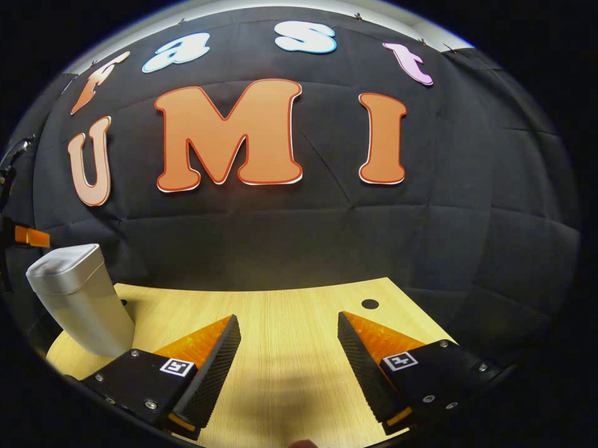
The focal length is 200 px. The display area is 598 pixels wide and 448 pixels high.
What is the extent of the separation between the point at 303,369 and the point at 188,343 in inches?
14.35

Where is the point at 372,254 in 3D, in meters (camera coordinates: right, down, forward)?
(0.247, 0.112, 0.628)

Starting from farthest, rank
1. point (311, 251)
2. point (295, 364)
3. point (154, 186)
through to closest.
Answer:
1. point (311, 251)
2. point (154, 186)
3. point (295, 364)

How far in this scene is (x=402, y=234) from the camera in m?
0.620

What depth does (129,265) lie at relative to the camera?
482 mm

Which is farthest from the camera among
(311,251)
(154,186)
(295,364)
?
(311,251)

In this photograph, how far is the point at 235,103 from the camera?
14.97 inches

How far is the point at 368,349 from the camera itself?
3.40 inches

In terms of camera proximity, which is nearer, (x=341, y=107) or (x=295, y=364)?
(x=295, y=364)

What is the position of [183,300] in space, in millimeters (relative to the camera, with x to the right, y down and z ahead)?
(-370, 284, 520)

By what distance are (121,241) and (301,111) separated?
0.683m

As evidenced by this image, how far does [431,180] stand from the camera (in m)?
0.559

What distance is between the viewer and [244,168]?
1.454 feet

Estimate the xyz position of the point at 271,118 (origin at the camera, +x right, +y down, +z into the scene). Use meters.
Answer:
(-0.060, -0.288, 0.411)

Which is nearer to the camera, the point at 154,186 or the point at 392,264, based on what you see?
the point at 154,186

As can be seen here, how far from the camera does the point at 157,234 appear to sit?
46.3 cm

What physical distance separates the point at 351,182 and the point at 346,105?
244 millimetres

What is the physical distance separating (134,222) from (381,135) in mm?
762

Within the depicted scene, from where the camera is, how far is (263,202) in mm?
490

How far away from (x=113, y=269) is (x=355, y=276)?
90.6 cm

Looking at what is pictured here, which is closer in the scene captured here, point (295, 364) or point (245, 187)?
point (295, 364)

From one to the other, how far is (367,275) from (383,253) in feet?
0.352

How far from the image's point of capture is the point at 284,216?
517 mm
